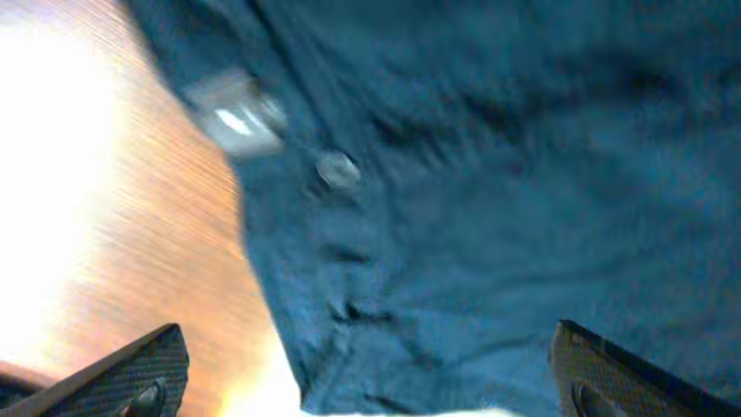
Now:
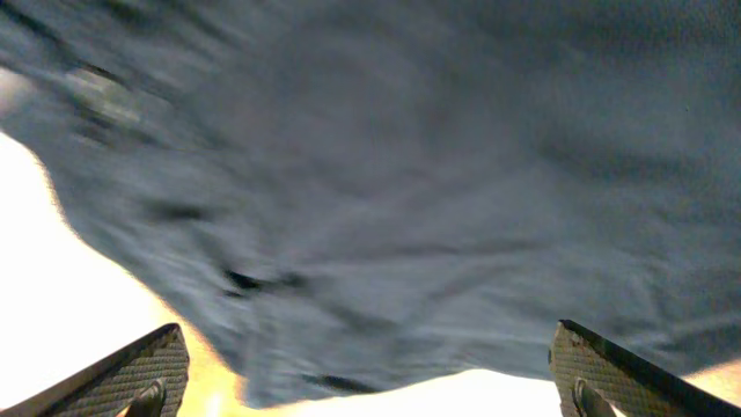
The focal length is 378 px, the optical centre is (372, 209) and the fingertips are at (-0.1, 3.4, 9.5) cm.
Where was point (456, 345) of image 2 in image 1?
[484, 387]
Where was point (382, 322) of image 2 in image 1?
[437, 360]
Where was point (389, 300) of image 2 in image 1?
[449, 344]
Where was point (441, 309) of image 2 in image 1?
[486, 358]
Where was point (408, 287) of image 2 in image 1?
[467, 336]
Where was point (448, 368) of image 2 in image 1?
[470, 404]
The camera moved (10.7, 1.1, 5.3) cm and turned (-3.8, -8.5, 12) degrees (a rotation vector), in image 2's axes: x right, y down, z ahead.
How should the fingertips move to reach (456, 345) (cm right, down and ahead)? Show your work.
Same point in image 1: (484, 387)
Lens distortion: small
Without the rotation = (484, 387) rotated by (3.8, 8.5, -12) degrees = (578, 334)
Disparity in x = 578 - 456 = 122 px
Pixels from centre = 578 - 372 = 206 px
Depth = (focal length * move right - pixels from centre * move ahead) / disparity = (378 * 10.7 - 206 * 5.3) / 122 = (4044.6 - 1091.8) / 122 = 2952.8 / 122 = 24.2 cm
Right of the camera = (x - centre x) * depth / focal length = (456 - 372) * 24.2 / 378 = 5.4 cm
Down from the camera = (y - centre y) * depth / focal length = (345 - 209) * 24.2 / 378 = 8.7 cm
From the fingertips = (right, down, depth) - fingertips = (5.4, 8.7, 24.2) - (-0.1, 3.4, 9.5) = (5.5, 5.3, 14.7) cm
Would the fingertips close on that exact spot? no
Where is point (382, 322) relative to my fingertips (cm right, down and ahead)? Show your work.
Same point in image 1: (437, 360)
Lens distortion: small
Without the rotation = (437, 360) rotated by (3.8, 8.5, -12) degrees = (523, 315)
Disparity in x = 523 - 382 = 141 px
Pixels from centre = 523 - 372 = 151 px
Depth = (focal length * move right - pixels from centre * move ahead) / disparity = (378 * 10.7 - 151 * 5.3) / 141 = (4044.6 - 800.3) / 141 = 3244.3 / 141 = 23.0 cm
Right of the camera = (x - centre x) * depth / focal length = (382 - 372) * 23.0 / 378 = 0.6 cm
Down from the camera = (y - centre y) * depth / focal length = (322 - 209) * 23.0 / 378 = 6.9 cm
From the fingertips = (right, down, depth) - fingertips = (0.6, 6.9, 23.0) - (-0.1, 3.4, 9.5) = (0.7, 3.5, 13.5) cm
Would the fingertips close on that exact spot? no
